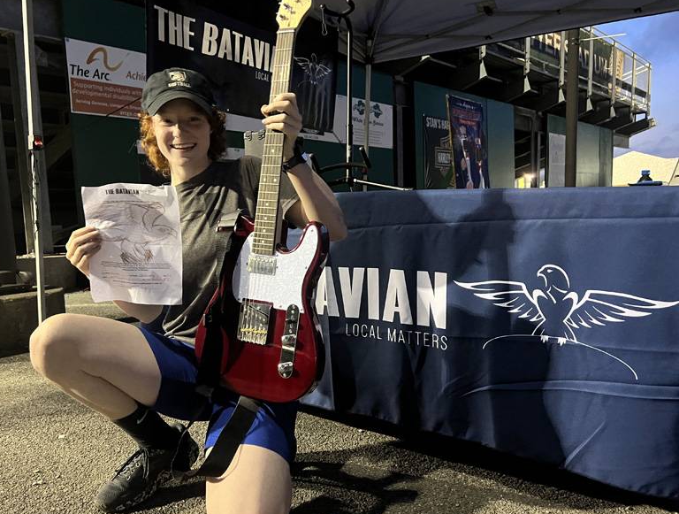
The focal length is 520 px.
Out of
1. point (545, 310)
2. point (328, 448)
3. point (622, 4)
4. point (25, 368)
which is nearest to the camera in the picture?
point (545, 310)

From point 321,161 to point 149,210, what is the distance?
7937 millimetres

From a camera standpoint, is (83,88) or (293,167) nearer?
(293,167)

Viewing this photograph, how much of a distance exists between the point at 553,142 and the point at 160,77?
53.9 feet

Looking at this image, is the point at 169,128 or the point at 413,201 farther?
the point at 413,201

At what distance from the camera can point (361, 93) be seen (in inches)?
396

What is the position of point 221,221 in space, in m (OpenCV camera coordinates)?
(-0.34, -0.10, 1.48)

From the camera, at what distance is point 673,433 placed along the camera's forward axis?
146 cm

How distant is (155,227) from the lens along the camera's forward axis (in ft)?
4.93

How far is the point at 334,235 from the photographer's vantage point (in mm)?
1571

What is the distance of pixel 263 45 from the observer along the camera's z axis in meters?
3.78

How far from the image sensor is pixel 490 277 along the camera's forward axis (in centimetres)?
175

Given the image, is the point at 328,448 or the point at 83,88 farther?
the point at 83,88

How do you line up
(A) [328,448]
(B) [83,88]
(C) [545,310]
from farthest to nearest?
(B) [83,88] > (A) [328,448] > (C) [545,310]

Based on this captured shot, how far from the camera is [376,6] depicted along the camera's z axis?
4.51 meters

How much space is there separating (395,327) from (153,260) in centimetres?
93

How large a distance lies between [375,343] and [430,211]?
57 centimetres

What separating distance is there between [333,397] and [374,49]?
12.7 feet

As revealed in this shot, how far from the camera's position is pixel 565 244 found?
1602 mm

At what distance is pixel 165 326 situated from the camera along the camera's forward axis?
170cm

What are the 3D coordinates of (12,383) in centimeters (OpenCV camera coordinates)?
(-185, 72, 293)

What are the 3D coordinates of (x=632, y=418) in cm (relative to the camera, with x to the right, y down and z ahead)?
(86, 47, 152)

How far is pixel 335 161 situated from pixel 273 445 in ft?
28.8
